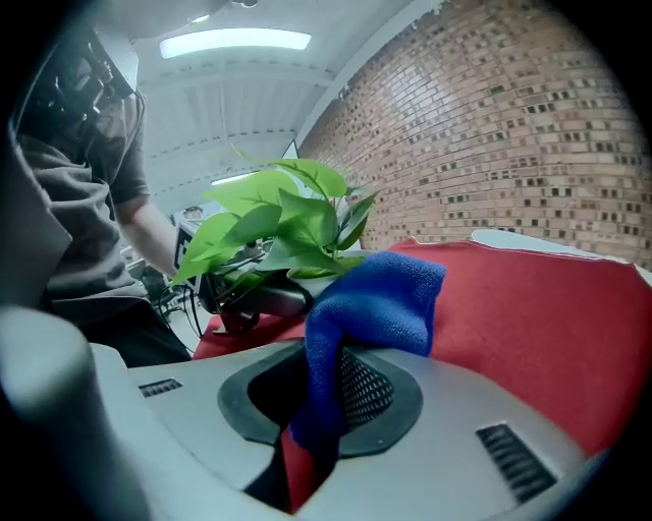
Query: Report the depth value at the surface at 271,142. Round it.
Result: 3.0 metres
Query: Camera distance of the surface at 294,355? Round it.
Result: 0.1 metres
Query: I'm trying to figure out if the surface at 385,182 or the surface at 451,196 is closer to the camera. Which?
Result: the surface at 451,196
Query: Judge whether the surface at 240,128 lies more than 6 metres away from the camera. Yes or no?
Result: no
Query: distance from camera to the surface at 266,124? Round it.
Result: 2.4 metres
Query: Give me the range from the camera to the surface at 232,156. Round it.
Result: 3.1 metres
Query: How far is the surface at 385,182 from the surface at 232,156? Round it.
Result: 3.8 metres
